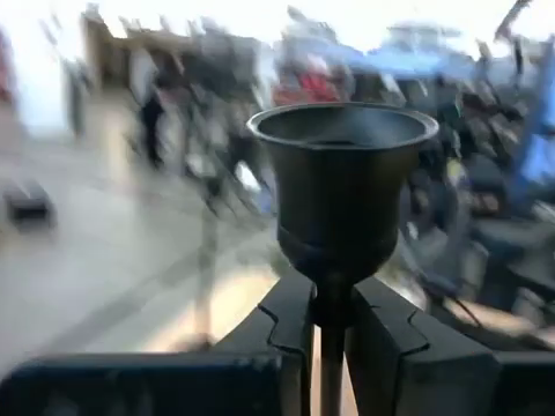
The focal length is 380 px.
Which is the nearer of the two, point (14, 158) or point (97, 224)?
point (97, 224)

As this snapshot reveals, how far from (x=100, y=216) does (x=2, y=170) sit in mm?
1099

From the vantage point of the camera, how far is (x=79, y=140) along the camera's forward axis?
3899 millimetres

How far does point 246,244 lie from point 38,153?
2.257 metres

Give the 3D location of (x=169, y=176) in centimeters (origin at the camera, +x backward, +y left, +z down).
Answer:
(-341.7, 97.2, -28.6)

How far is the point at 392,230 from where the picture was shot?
0.084m

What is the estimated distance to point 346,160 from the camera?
0.072 m

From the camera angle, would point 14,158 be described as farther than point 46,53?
No

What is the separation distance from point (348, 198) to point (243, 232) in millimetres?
2638

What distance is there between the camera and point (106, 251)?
2280 mm

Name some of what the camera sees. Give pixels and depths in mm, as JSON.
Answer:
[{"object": "cup", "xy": [341, 173], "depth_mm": 73}]

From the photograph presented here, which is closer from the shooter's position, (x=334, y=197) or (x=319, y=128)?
(x=334, y=197)

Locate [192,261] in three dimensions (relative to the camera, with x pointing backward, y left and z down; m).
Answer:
(-2.290, 0.514, 0.327)

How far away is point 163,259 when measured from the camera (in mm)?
2280

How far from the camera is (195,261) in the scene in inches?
90.34

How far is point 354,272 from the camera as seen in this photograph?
0.083 metres

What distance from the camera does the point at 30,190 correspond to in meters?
2.845

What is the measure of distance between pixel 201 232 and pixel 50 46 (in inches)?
103.81
